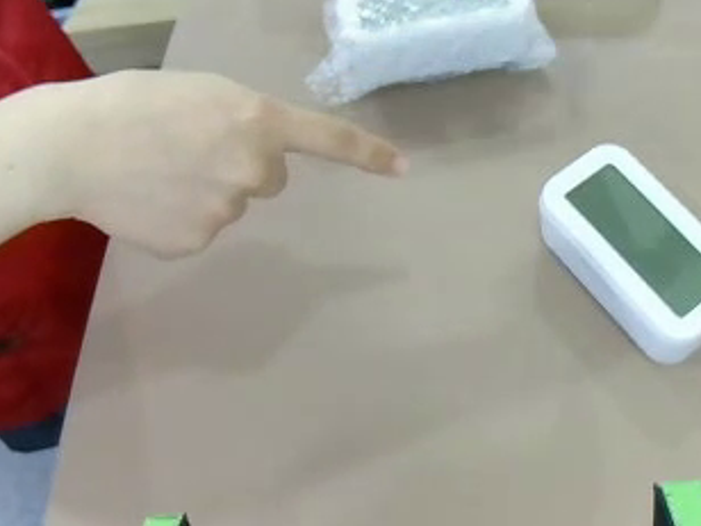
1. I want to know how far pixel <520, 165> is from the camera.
About 57.1 cm.
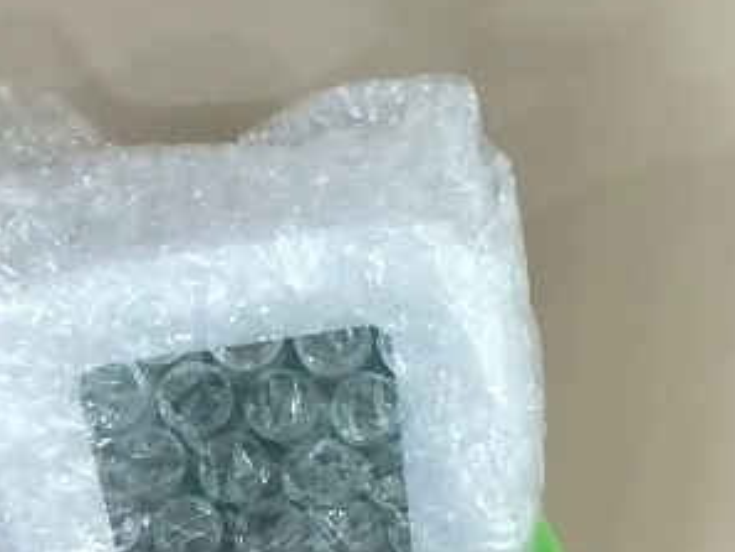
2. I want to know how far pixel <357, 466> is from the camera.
About 11.7 cm.
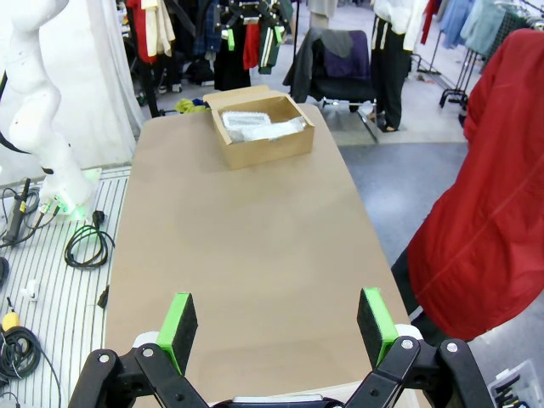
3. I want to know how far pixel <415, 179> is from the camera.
About 214.9 cm.
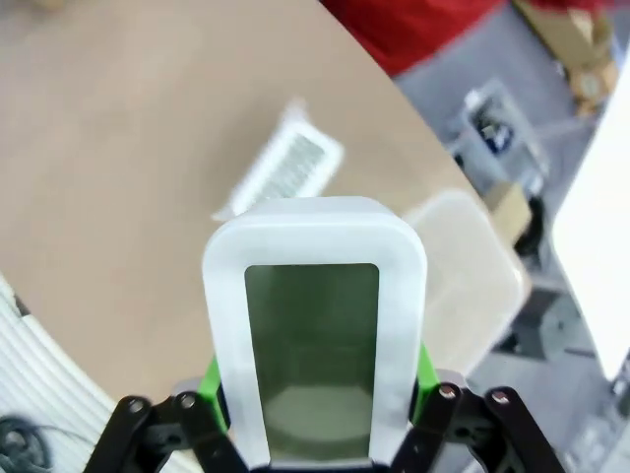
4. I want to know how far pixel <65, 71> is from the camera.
About 36.4 cm.
